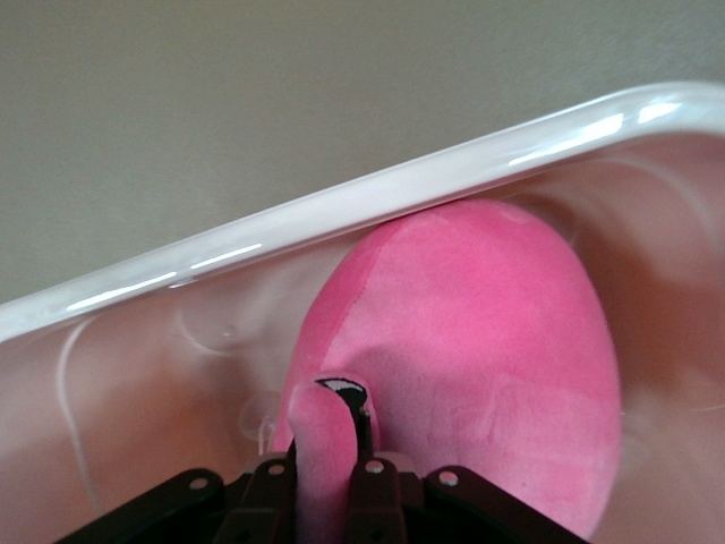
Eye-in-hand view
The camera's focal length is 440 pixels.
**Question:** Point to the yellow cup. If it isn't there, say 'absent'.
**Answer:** absent

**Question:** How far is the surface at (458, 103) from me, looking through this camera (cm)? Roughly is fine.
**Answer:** 25 cm

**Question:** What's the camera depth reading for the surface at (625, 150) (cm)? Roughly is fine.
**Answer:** 13 cm

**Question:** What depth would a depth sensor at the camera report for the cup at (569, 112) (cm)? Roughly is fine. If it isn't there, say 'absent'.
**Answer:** absent

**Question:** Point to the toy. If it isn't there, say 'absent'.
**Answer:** (487, 341)

